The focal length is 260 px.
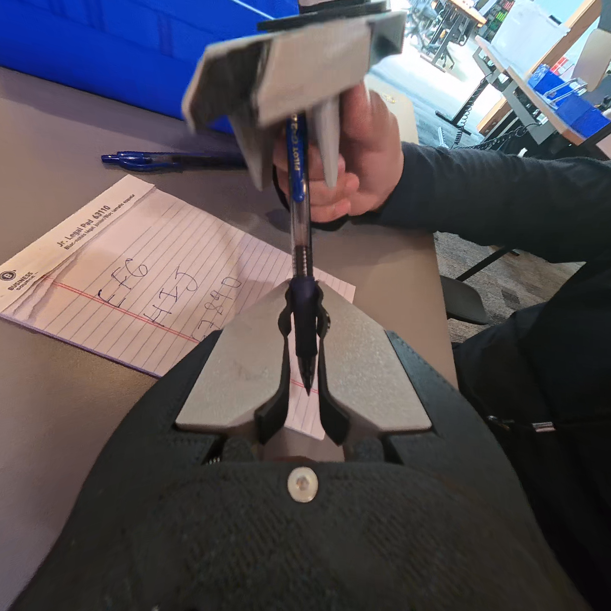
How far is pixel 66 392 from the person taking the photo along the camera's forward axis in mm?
127

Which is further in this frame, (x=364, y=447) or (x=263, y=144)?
(x=263, y=144)

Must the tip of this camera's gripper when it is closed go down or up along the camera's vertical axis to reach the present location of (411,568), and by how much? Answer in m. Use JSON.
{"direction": "down", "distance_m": 0.056}

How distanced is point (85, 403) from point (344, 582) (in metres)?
0.146

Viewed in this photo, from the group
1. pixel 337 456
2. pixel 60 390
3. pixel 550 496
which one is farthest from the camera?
pixel 550 496

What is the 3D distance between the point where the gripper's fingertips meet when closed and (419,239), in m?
0.219

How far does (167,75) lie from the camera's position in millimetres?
230

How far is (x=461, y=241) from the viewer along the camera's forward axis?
75.61 inches

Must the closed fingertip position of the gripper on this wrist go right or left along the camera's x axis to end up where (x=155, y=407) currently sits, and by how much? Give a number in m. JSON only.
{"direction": "left", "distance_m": 0.039}

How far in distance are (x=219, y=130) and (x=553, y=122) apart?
2.120 m

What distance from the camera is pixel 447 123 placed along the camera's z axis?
3210mm

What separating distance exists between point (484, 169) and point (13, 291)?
39.0 cm

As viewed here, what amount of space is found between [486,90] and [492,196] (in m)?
5.200

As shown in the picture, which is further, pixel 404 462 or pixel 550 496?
pixel 550 496

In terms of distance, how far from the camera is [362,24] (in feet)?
0.300

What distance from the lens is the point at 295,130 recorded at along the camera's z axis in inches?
4.38

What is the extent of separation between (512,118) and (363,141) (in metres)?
3.169

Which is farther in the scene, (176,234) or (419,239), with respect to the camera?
(419,239)

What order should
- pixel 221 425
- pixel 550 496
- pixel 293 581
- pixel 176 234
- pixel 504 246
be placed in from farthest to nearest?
1. pixel 504 246
2. pixel 550 496
3. pixel 176 234
4. pixel 221 425
5. pixel 293 581

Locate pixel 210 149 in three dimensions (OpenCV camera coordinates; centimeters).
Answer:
(-9.4, -15.5, 25.5)

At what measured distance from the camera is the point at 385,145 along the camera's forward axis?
0.176 m

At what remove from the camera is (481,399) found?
311mm

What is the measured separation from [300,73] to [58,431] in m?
0.176

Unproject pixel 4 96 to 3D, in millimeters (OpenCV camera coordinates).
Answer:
(-233, -161, 198)

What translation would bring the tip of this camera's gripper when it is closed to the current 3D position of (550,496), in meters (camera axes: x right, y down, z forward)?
(0.225, 0.190, 0.083)

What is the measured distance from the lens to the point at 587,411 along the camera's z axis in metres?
0.230

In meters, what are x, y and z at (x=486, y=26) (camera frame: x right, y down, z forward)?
(2.760, -4.242, 3.903)
